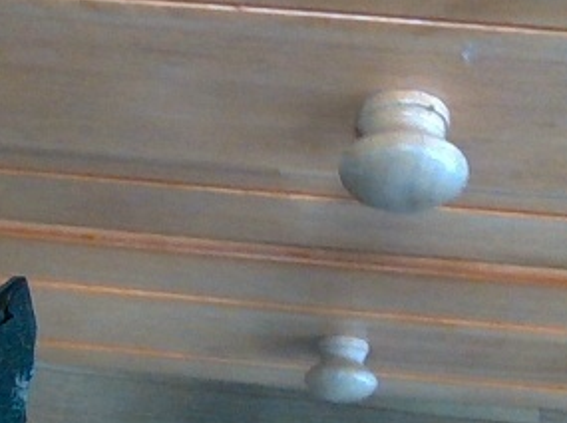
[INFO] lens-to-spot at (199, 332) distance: 31 cm
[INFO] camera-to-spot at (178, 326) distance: 31 cm
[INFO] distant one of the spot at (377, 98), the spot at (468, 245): the spot at (468, 245)
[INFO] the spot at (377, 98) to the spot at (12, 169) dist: 10 cm
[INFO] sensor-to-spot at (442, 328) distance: 28 cm
